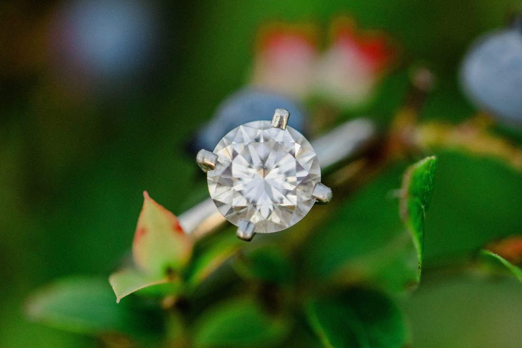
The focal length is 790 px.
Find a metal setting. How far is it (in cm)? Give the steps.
Pixel: (327, 157)
Opposite edges: (182, 228), (373, 126)
Span in the image = sqrt((373 - 182)**2 + (228 - 126)**2) = 217 px
Actual span ~ 1.6 cm
Distance from the camera = focal length * actual span / span in the image = 790 * 1.6 / 217 = 5.8 cm
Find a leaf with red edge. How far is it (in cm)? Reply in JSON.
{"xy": [159, 240], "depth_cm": 5.1}
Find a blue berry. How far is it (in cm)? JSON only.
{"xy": [246, 113], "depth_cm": 5.6}
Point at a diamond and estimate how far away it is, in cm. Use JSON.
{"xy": [263, 176], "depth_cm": 4.9}
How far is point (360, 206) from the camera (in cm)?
7.1
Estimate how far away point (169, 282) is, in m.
0.05
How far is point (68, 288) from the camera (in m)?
0.06
